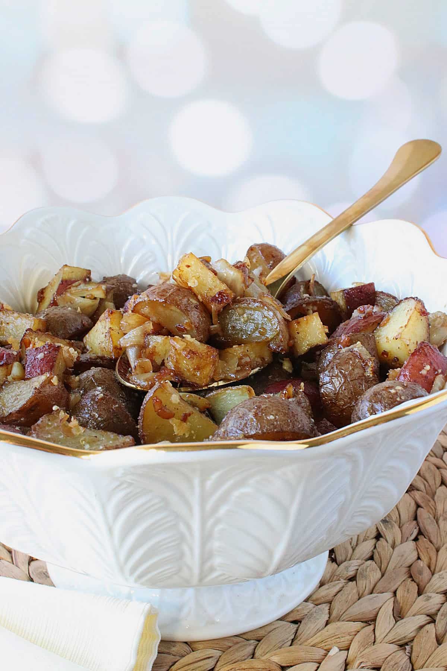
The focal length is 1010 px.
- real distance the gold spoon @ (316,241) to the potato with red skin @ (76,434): 213 mm
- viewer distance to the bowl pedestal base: 438 mm
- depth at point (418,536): 485 mm
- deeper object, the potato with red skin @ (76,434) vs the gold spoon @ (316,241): the gold spoon
